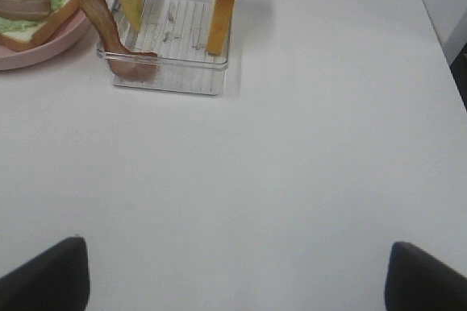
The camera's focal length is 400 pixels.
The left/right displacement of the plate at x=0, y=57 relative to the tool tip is 23.5 cm to the left.
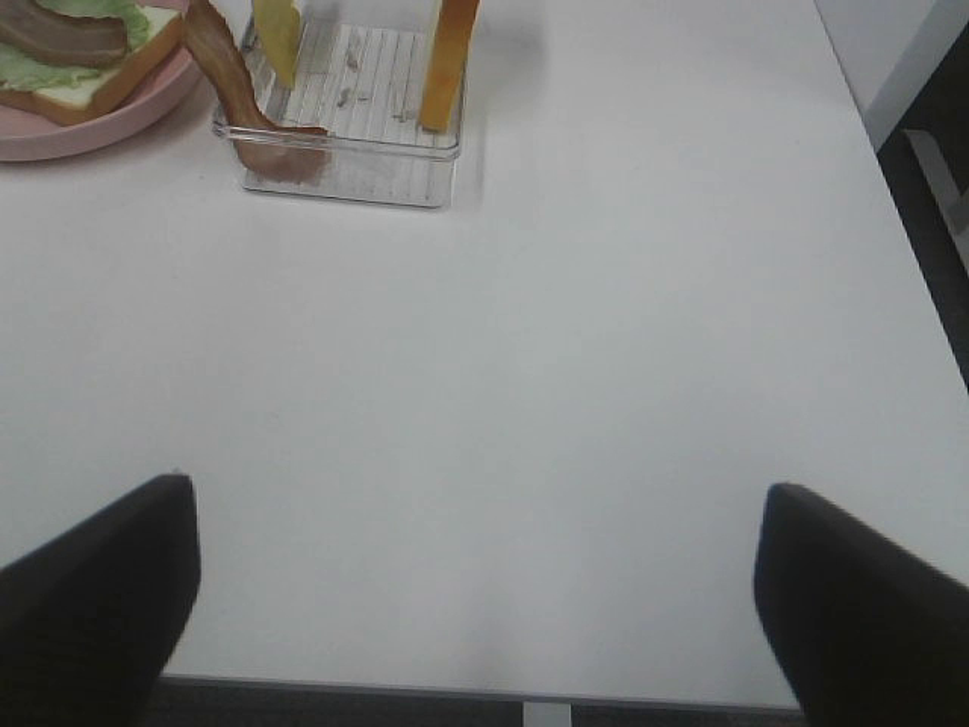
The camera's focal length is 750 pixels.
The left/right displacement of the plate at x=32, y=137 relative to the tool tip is 23.6 cm to the left.
